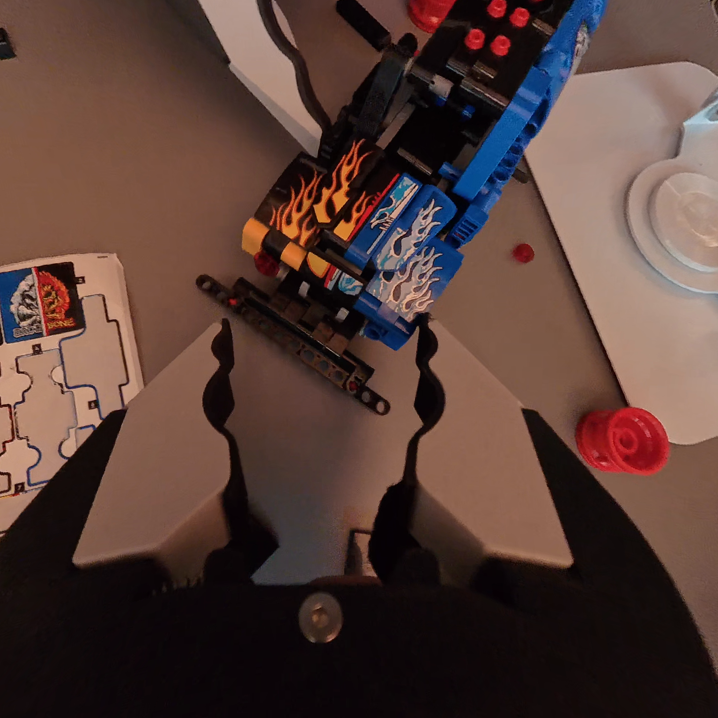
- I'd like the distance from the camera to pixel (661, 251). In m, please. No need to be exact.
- 0.23 meters
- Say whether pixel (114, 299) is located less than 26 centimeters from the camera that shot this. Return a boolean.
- True
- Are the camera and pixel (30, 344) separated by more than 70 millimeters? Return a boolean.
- True
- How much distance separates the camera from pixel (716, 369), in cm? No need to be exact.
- 23 centimeters
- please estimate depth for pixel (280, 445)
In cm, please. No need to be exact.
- 17 centimeters
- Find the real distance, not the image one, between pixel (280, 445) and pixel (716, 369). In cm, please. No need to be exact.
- 24 centimeters
